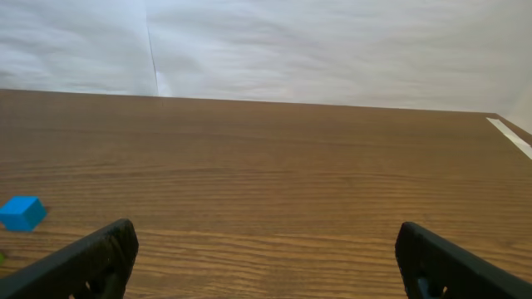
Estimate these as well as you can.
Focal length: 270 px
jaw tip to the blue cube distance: 32.3 centimeters
